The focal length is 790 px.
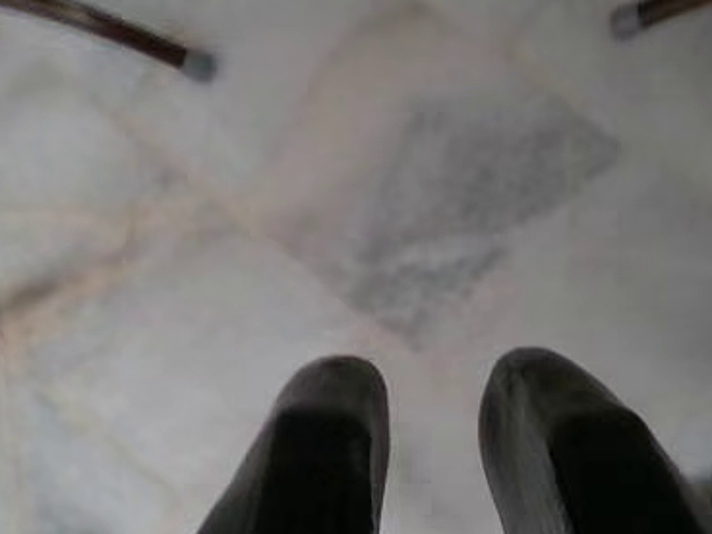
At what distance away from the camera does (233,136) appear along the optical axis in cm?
73.2

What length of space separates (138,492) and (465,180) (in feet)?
1.297

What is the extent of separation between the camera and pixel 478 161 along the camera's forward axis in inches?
27.04

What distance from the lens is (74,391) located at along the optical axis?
711 mm

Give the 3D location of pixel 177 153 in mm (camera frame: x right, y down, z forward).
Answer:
(-164, -103, 739)

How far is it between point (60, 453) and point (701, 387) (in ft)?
1.825

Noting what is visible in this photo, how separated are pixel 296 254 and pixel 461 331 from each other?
16.0 centimetres

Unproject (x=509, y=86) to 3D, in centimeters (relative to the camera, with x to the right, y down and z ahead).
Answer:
(13.5, -15.7, 69.6)

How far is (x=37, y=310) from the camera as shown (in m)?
0.736

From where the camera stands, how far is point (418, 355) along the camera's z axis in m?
0.666

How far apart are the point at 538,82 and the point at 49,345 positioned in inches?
19.68

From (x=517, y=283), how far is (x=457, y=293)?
5.1cm

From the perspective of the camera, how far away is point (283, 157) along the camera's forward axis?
0.718 meters

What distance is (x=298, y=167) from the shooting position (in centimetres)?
71.3

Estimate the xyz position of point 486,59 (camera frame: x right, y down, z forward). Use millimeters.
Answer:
(116, -182, 706)

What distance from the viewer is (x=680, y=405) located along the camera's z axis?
24.44 inches

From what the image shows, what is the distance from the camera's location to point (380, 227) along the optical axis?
69.1 centimetres

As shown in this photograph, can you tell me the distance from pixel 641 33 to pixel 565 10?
6.8 cm
